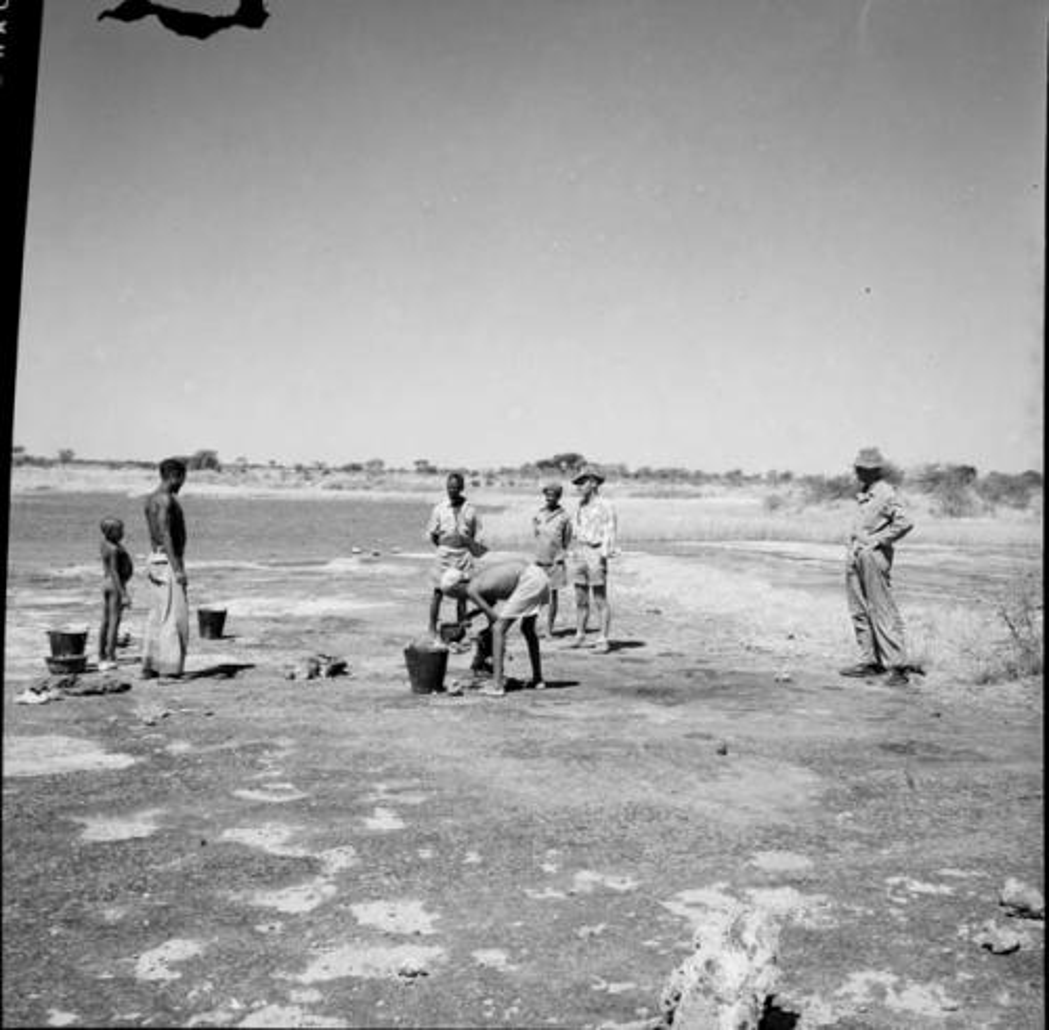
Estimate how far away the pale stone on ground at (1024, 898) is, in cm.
427.0
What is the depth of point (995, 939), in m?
3.969
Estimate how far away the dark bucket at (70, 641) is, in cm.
910.9
